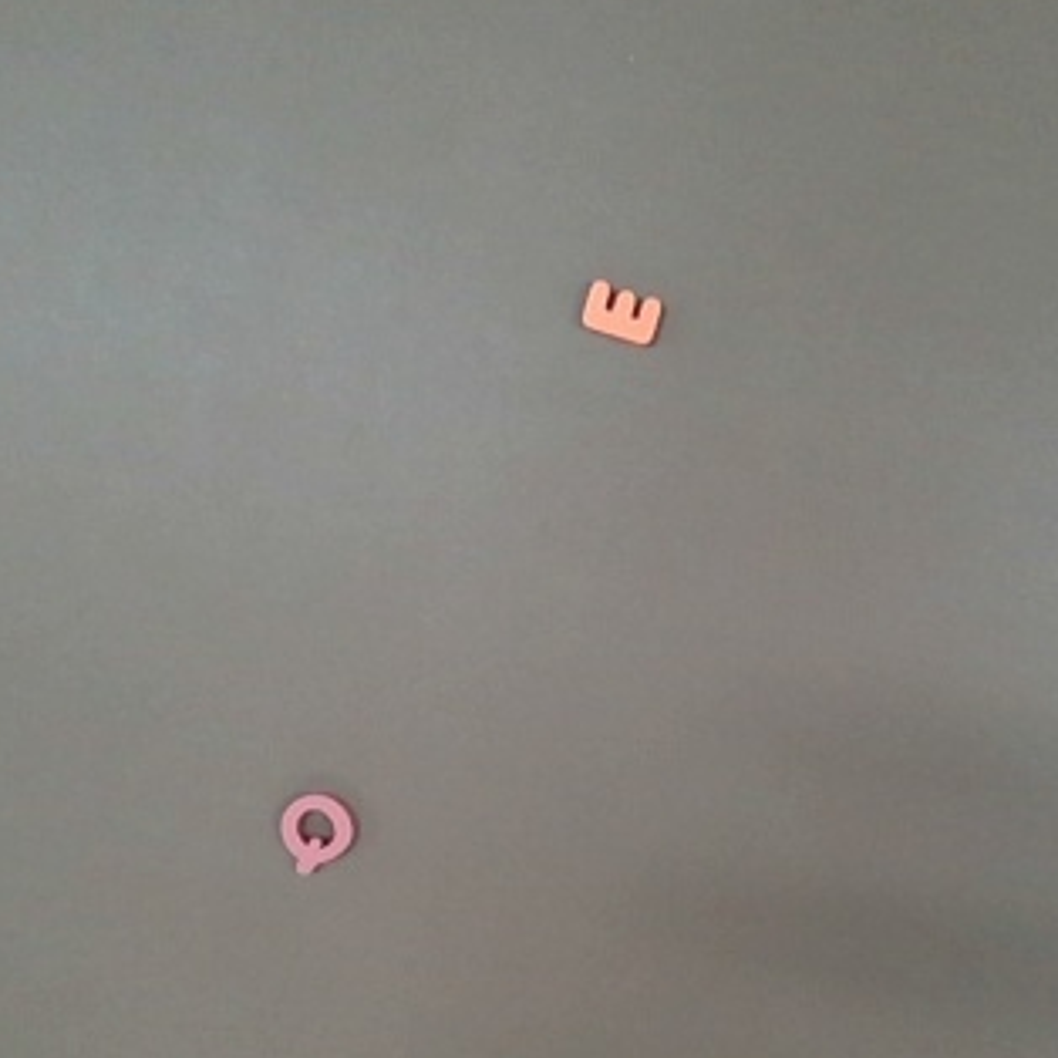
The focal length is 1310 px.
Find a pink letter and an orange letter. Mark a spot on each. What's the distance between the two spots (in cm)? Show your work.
Pink letter: at (311, 837), depth ≈ 60.8 cm
Orange letter: at (625, 315), depth ≈ 56.7 cm
Gap across the image ≈ 27.2 cm
Depth gap = 60.8 − 56.7 = 4.1 cm
Straight-line distance = √(gap across the image² + depth gap²) = √(27.2² + 4.1²) = 27.5 cm
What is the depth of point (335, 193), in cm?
56.4
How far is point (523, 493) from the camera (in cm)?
58.6
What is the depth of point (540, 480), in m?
0.585
